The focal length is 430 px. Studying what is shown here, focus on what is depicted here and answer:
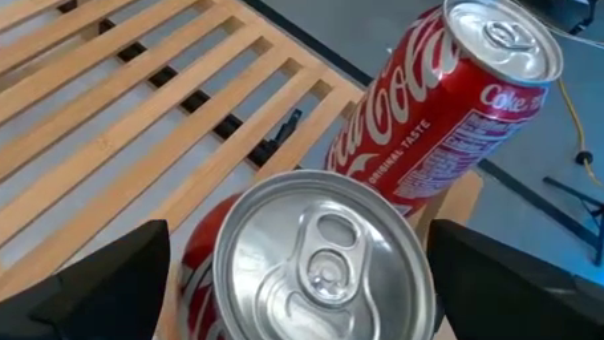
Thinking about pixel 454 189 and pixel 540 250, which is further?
pixel 540 250

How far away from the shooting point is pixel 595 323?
0.206 ft

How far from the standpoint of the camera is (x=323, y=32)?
198.9 centimetres

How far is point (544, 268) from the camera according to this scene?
0.079m

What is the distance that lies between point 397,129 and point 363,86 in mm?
1719

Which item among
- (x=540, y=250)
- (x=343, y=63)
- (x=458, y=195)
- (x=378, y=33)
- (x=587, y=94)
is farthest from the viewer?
(x=587, y=94)

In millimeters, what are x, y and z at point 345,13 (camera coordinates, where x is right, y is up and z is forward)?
(206, 753, 2117)

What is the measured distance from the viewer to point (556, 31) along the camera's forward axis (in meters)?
2.667

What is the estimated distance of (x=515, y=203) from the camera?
71.73 inches

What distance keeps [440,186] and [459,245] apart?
0.134m

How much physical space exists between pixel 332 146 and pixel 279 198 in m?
0.162

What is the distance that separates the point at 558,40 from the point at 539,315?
303.4 centimetres

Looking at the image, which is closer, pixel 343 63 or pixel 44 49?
pixel 44 49

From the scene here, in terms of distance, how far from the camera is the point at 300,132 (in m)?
0.279

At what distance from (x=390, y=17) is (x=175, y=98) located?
84.55 inches

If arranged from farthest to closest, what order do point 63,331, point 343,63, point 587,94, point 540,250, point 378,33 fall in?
1. point 587,94
2. point 378,33
3. point 343,63
4. point 540,250
5. point 63,331

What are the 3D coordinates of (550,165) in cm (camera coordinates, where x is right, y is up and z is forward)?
(109.9, 2.0, 202.0)

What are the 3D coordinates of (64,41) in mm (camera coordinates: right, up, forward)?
(-147, 79, 255)

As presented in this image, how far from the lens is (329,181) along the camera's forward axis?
0.111 m

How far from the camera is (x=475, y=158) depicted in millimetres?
203

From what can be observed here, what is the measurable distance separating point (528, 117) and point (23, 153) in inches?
9.32

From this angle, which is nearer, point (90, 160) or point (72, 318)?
point (72, 318)

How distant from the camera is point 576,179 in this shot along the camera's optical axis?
202.4cm
